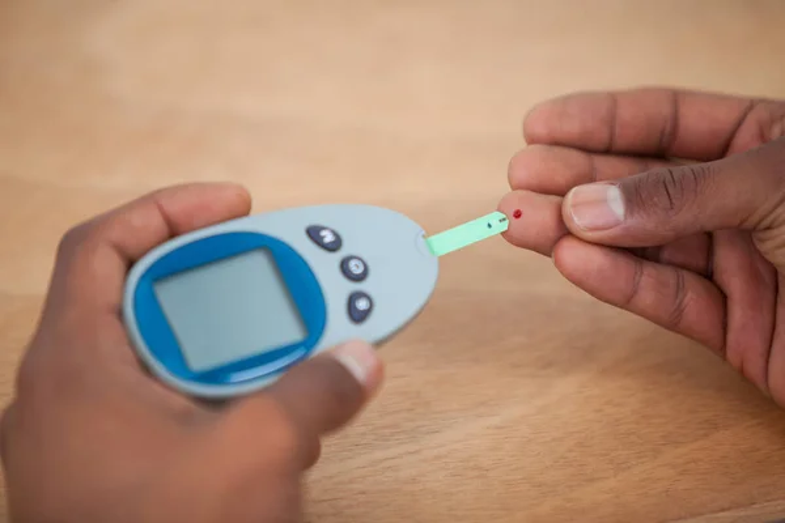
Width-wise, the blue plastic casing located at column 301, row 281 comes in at 4cm.
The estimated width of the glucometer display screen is 4cm.
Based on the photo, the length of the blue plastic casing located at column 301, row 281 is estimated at 9cm.
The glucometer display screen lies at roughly 34cm from the camera.
